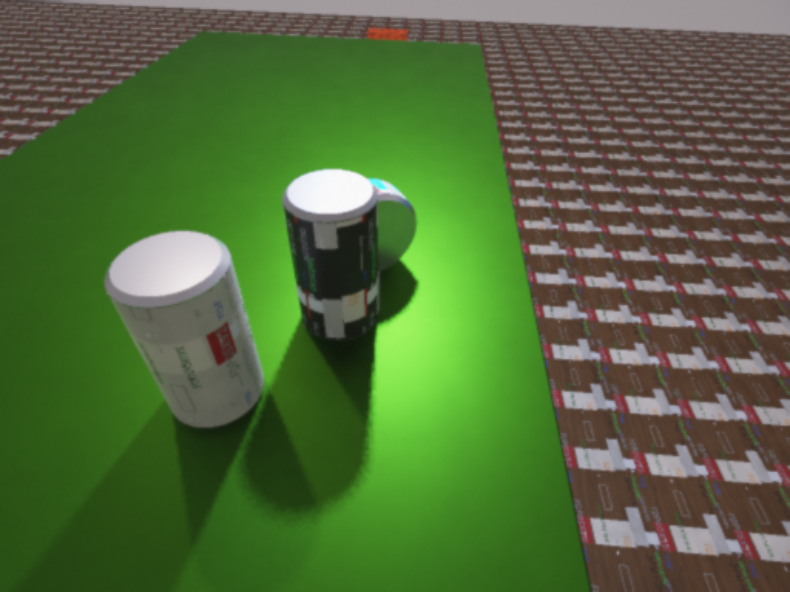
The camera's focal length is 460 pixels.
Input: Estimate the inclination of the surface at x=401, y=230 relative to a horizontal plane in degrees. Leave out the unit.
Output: 90
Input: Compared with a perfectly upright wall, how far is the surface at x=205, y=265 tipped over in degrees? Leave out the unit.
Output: 89
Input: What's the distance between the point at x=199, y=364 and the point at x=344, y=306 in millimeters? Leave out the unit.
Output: 114
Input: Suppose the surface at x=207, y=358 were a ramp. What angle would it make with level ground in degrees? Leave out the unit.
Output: 90
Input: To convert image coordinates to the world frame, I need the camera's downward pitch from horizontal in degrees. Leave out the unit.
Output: 43
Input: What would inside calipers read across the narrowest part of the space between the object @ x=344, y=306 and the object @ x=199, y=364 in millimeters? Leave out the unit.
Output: 49
